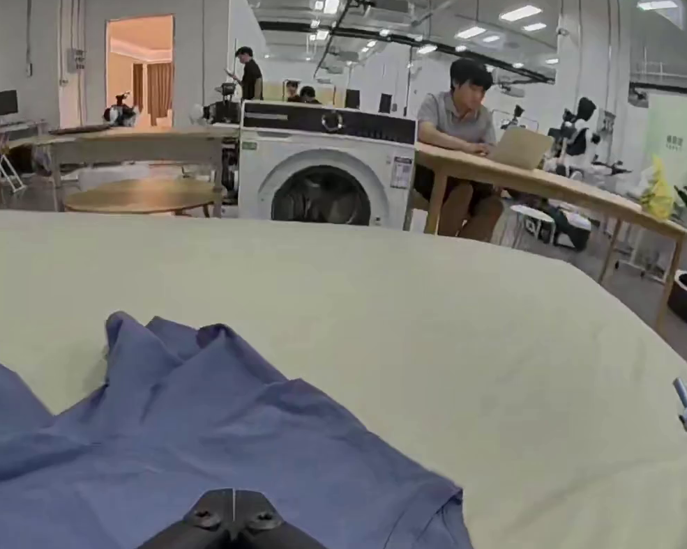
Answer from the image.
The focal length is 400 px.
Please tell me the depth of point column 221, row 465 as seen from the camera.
I'd say 238 mm.

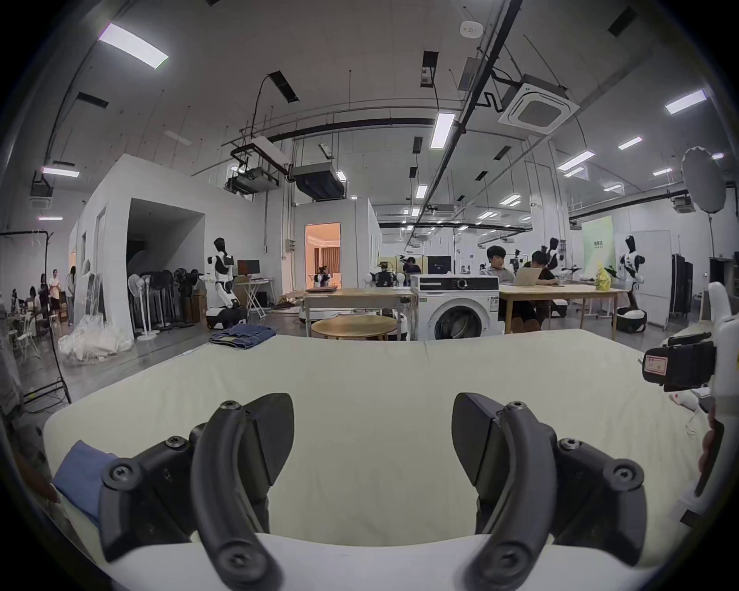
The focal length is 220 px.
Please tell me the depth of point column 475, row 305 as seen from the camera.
I'd say 1376 mm.

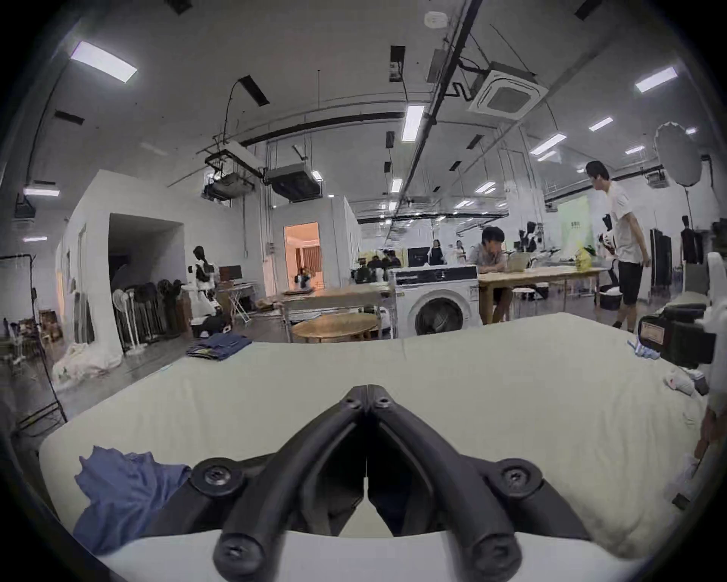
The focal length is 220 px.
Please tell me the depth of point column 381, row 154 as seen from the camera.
I'd say 7080 mm.

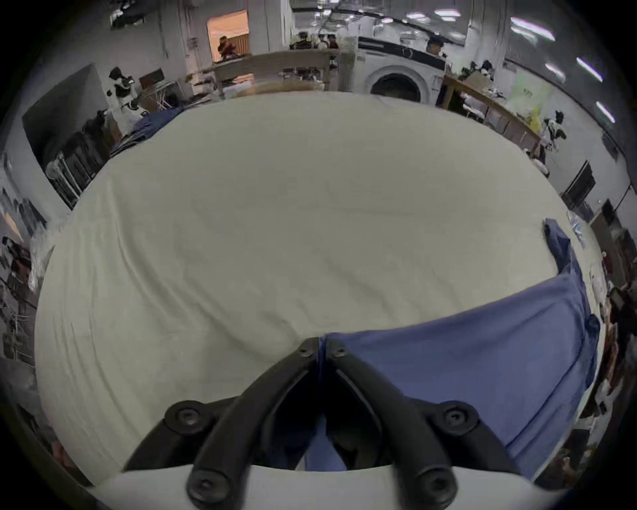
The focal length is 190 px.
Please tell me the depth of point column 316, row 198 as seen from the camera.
I'd say 196 mm.

